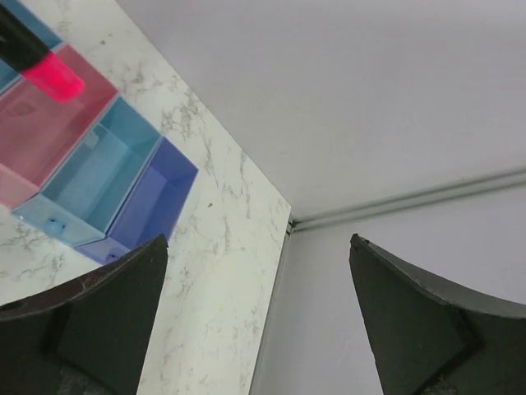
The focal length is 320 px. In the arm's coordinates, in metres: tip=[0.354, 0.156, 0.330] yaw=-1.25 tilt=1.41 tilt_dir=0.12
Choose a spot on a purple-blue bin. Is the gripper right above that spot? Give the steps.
Purple-blue bin: at (152, 202)
Spot straight below the gripper: (22, 302)
Offset right in the image ~ 0.126 m
Offset up in the image ~ 0.157 m
Image right, in the arm's axes = (cos(yaw), sin(yaw)) = (cos(-1.25), sin(-1.25)) = (0.315, -0.949)
Image up, in the arm's axes = (-sin(yaw), cos(yaw)) = (0.949, 0.315)
Move = offset right * image right + offset up * image up = 0.126 * (0.315, -0.949) + 0.157 * (0.949, 0.315) = (0.189, -0.070) m
Target = tip + move = (0.354, 0.156) + (0.189, -0.070) = (0.543, 0.086) m
Distance to move = sqrt(0.189**2 + (-0.070)**2) = 0.202 m
Lined up (within 0.02 m)? 0.202 >= 0.02, so no
